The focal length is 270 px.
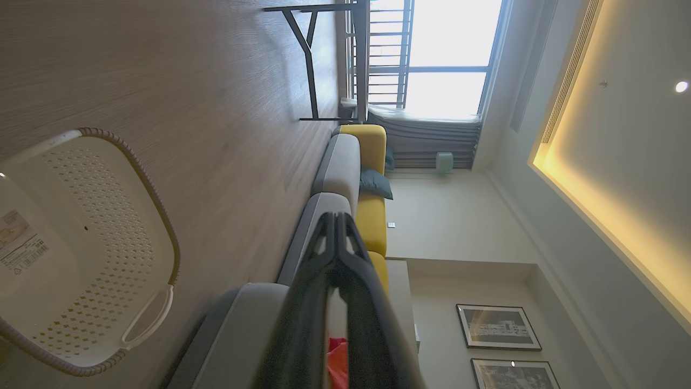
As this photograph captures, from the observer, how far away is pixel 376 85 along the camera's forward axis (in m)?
3.779

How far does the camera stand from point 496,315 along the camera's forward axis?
2.483 meters

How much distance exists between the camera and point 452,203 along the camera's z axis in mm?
3424

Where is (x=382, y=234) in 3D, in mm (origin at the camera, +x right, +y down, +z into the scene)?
(368, 456, 2484)

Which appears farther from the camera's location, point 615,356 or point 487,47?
point 487,47

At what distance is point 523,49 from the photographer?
10.154 feet

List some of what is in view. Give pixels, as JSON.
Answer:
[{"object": "red clothing", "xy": [337, 359]}]

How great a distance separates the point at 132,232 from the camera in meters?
0.460

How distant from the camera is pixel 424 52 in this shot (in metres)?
3.476

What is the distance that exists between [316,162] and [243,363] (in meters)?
1.817

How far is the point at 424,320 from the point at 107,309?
259.4 cm

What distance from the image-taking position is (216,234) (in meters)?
0.863

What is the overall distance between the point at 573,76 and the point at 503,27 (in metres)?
1.152

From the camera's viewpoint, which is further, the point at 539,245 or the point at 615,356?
the point at 539,245

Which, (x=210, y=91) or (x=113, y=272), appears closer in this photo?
(x=113, y=272)

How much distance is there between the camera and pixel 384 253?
243.7 centimetres

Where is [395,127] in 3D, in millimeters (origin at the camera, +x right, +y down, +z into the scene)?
(755, -851, 3833)

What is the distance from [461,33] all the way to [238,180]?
11.647 ft
